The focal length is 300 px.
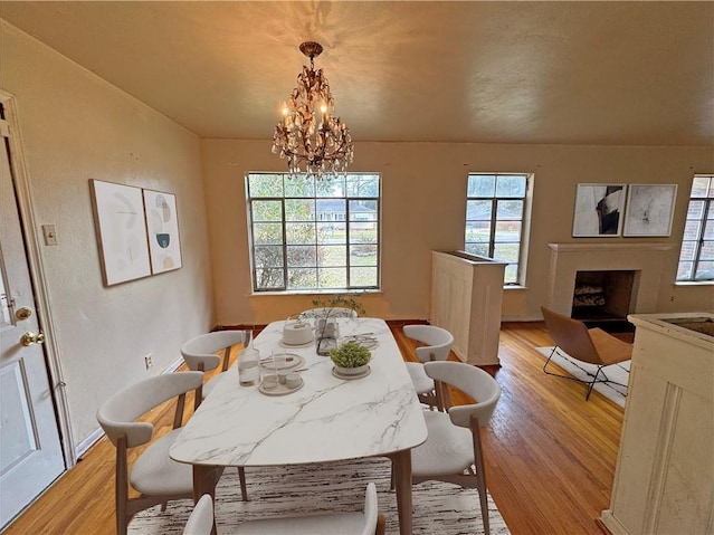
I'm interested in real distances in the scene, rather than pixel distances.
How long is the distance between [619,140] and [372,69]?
3.85m

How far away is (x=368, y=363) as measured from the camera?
152cm

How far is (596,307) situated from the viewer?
4817mm

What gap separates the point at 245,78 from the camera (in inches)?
84.9

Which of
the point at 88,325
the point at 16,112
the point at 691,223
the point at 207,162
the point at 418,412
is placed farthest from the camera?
the point at 691,223

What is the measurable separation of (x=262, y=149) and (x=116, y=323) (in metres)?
2.60

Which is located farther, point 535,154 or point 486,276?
point 535,154

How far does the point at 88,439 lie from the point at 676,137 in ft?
22.1

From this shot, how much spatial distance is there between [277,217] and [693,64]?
397cm

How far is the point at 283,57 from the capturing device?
1877 mm

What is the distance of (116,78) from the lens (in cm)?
218

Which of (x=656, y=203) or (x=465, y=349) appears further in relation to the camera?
(x=656, y=203)

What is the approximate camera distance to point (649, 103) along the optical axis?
2.67 m

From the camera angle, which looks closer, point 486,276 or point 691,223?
point 486,276

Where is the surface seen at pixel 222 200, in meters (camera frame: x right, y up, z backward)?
(-1.76, 0.88, -3.97)

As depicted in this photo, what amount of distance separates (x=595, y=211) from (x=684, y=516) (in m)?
4.30

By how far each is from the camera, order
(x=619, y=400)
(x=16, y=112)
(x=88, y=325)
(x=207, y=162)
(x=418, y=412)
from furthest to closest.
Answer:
(x=207, y=162) → (x=619, y=400) → (x=88, y=325) → (x=16, y=112) → (x=418, y=412)

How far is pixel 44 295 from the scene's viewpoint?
67.4 inches

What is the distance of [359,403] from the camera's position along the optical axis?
1.21m

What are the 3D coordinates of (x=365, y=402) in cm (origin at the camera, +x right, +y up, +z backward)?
(4, -54, -122)

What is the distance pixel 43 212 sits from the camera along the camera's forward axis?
5.69ft

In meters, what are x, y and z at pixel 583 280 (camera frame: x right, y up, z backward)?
(3.56, -0.21, -4.78)

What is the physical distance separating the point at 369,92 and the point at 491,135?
2087 millimetres
